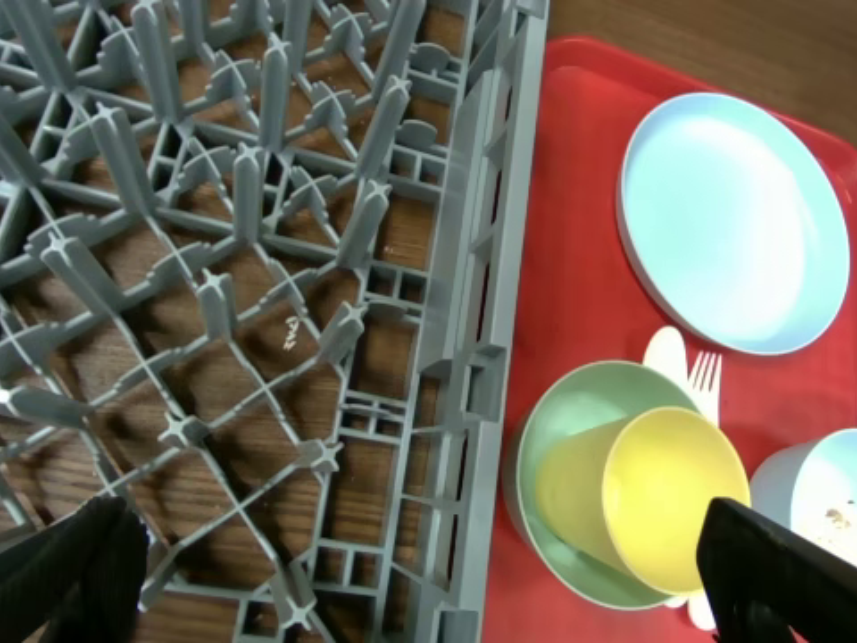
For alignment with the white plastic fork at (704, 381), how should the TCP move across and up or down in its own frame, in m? Right 0.176 metres, down 0.119 metres
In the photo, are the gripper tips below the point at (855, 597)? No
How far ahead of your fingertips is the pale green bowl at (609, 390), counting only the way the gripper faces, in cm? 19.2 centimetres
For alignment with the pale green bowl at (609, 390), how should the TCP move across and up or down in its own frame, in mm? Right 101 millimetres, down 97 millimetres
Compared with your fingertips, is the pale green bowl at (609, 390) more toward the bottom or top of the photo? Top
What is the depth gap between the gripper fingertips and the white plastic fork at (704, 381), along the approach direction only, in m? 0.237 metres
